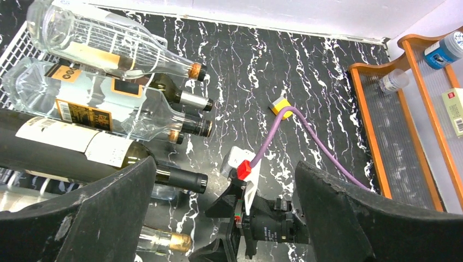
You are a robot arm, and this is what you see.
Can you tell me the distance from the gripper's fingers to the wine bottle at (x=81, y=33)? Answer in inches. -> 14.8 in
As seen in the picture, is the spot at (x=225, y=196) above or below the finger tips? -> below
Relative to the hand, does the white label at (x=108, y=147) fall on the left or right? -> left
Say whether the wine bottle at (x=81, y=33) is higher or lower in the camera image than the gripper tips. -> higher
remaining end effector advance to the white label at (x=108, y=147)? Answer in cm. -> 9.8 cm
